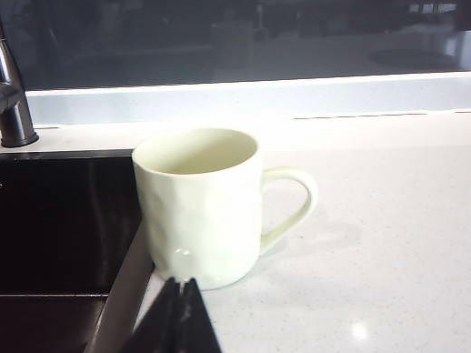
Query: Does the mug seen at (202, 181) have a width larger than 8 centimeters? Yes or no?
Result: Yes.
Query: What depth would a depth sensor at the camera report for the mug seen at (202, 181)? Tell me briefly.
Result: Somewhere near 24.6 centimeters.
